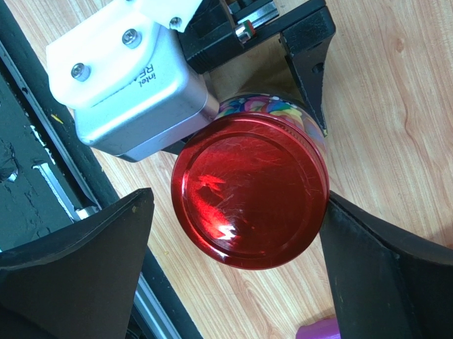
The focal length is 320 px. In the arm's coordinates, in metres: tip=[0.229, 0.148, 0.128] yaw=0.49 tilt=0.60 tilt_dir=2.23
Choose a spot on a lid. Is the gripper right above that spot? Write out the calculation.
Lid: pixel (250, 191)
Going straight down, the gripper lands at: (231, 196)
Gap right in the picture ≈ 0.010 m
Gap up in the picture ≈ 0.010 m
Picture right, in the arm's axes = (cos(yaw), sin(yaw)) = (cos(0.49), sin(0.49)) = (0.882, 0.471)
Picture up, in the arm's axes = (-sin(yaw), cos(yaw)) = (-0.471, 0.882)
Move = gap right × picture right + gap up × picture up = 0.010 × (0.882, 0.471) + 0.010 × (-0.471, 0.882) = (0.004, 0.014) m
Target = tip + move = (0.229, 0.148) + (0.004, 0.014) = (0.233, 0.162) m
Distance to move = √(0.004² + 0.014²) = 0.015 m
Lined up (within 0.02 m)? 0.015 < 0.02, so yes
